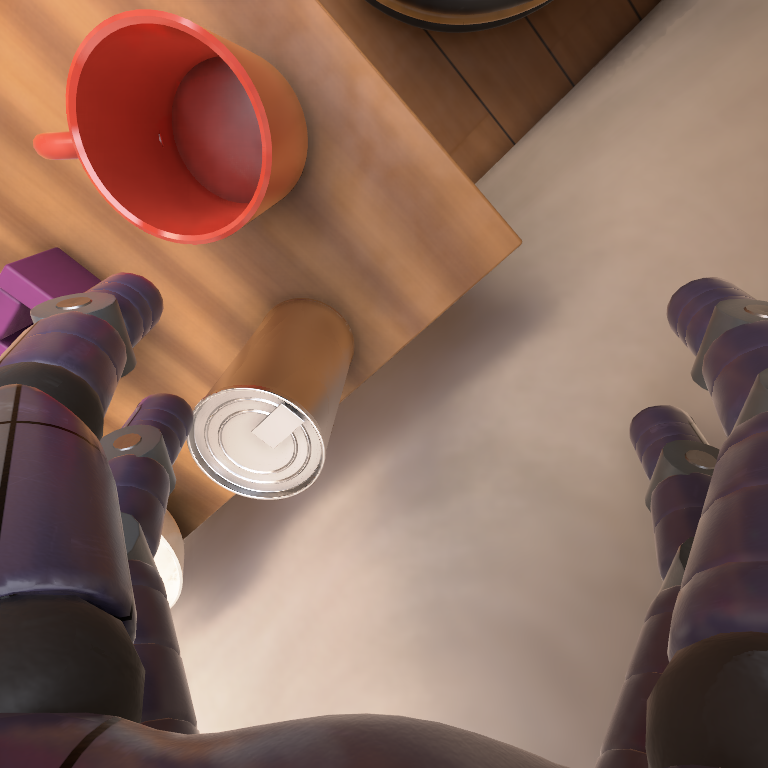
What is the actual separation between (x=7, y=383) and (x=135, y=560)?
0.157ft

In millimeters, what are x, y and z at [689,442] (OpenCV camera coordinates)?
(91, 17, 136)

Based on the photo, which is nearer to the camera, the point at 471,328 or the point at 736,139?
the point at 736,139

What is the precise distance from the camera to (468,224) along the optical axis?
0.278 metres

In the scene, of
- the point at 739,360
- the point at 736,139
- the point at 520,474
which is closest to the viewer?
the point at 739,360

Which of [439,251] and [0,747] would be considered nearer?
[0,747]

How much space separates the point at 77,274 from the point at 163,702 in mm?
299

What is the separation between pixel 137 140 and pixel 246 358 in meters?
0.119

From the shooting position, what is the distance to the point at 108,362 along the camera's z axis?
104 millimetres

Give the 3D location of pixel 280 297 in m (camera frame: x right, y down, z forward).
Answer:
(-0.070, -0.058, 0.308)

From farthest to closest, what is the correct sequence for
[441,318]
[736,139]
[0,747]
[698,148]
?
1. [441,318]
2. [698,148]
3. [736,139]
4. [0,747]

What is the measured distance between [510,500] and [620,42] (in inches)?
38.02

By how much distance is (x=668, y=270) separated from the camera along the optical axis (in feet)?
0.958

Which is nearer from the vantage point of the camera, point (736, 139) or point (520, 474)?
point (520, 474)

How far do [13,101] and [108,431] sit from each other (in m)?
0.231

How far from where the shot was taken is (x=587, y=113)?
2.240ft

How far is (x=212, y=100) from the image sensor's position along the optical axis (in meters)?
0.248

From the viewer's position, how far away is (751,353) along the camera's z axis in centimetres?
9.3

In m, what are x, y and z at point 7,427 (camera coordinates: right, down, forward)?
(-0.055, 0.006, 0.067)

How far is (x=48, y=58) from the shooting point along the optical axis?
248 millimetres

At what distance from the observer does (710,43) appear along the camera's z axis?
498 mm

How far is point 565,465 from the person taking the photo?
0.811 ft

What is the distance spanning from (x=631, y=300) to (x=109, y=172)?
0.303 meters
